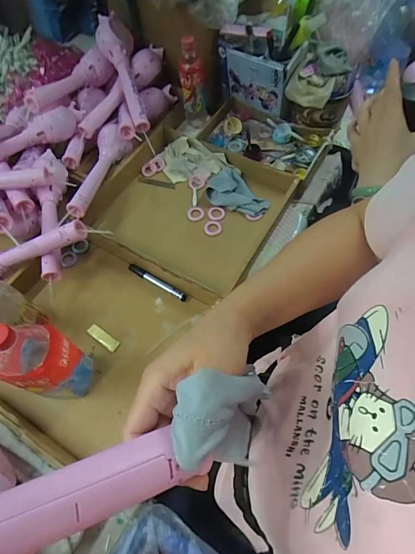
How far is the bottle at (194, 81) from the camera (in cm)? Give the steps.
Edge pixels: (187, 34), (196, 128)
True size across the view: about 22.8 cm
Apparent size = sqrt((196 - 187)^2 + (128 - 34)^2) = 94 px
Focal length: about 340 px
Distance from the camera = focal length * true size / apparent size = 340 * 22.8 / 94 = 82.5 cm
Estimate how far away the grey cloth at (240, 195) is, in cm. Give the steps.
Edge pixels: (216, 173), (258, 216)
True size across the view: about 13.7 cm
Apparent size = sqrt((258 - 216)^2 + (216 - 173)^2) = 60 px
Distance from the camera = focal length * true size / apparent size = 340 * 13.7 / 60 = 77.6 cm
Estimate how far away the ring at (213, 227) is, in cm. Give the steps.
Edge pixels: (203, 228), (222, 228)
True size across the view: about 4.1 cm
Apparent size = 222 - 203 = 19 px
Distance from the camera = focal length * true size / apparent size = 340 * 4.1 / 19 = 73.4 cm
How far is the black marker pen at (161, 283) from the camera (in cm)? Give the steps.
Edge pixels: (129, 266), (186, 299)
True size across the view: about 13.2 cm
Apparent size = sqrt((186 - 129)^2 + (299 - 266)^2) = 66 px
Distance from the camera = focal length * true size / apparent size = 340 * 13.2 / 66 = 68.0 cm
